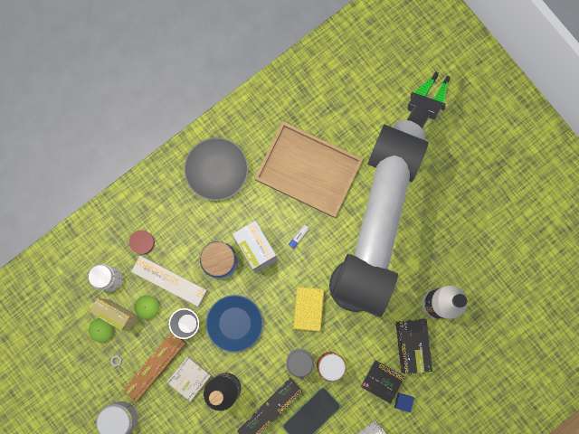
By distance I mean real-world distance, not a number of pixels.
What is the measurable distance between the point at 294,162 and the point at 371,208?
0.403 metres

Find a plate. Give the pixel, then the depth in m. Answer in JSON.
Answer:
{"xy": [234, 323], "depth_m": 2.216}

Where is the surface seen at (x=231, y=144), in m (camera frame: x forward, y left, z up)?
(2.228, 0.147, 0.184)

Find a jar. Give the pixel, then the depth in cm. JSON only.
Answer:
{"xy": [117, 419], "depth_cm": 208.9}

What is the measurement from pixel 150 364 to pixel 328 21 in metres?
0.995

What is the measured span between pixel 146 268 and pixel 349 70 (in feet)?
2.394

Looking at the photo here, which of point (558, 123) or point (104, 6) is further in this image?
point (104, 6)

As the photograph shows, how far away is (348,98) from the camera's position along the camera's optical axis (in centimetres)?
229.0

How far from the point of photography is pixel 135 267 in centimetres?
219.7

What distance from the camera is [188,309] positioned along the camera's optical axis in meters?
2.148

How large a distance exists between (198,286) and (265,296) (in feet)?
0.563

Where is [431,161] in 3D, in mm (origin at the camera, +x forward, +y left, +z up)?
(2270, -367, 143)

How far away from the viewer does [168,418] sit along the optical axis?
2.192 meters

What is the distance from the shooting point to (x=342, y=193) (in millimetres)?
2257

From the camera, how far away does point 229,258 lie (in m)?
2.143

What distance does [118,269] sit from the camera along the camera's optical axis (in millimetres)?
2213

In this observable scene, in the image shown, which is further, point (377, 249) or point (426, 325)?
point (426, 325)

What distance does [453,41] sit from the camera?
230.8 cm

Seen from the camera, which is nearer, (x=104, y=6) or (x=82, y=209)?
(x=82, y=209)
